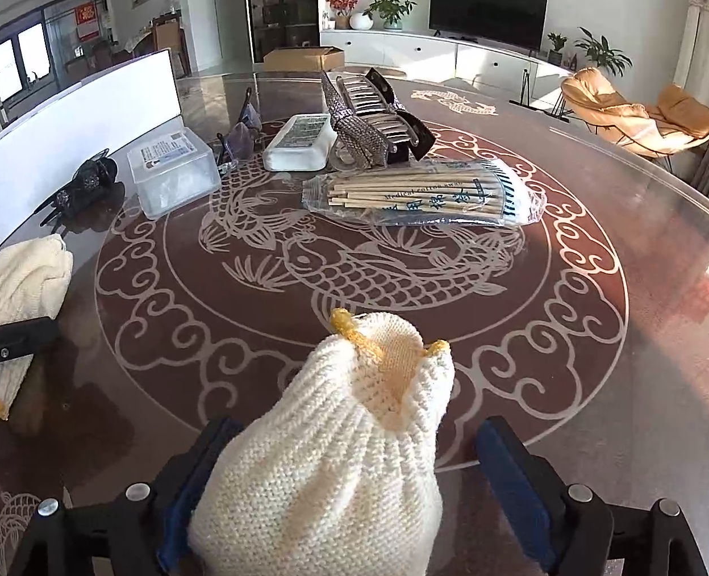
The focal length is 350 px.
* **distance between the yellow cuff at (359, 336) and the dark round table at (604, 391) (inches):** 4.6
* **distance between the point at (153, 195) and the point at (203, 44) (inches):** 182.9
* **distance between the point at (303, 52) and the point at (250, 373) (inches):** 119.0
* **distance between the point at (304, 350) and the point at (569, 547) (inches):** 4.6
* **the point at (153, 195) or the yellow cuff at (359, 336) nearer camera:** yellow cuff at (359, 336)
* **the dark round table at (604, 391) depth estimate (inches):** 4.8
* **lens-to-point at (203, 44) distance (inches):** 128.8
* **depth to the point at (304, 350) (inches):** 5.5
